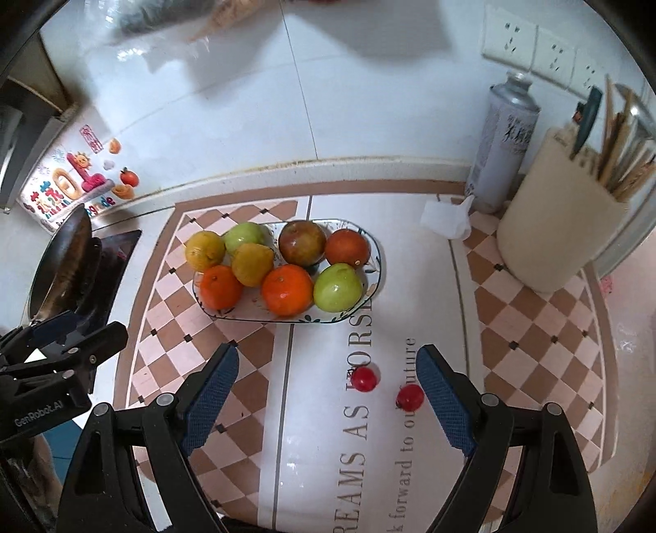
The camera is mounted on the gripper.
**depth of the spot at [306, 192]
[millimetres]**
444mm

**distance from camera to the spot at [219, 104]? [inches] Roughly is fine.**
12in

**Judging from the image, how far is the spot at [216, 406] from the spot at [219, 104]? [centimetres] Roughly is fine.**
42cm

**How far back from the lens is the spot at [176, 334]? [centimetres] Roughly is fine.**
34cm

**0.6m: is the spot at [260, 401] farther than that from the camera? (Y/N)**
N

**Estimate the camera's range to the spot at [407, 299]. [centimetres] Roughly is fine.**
32cm

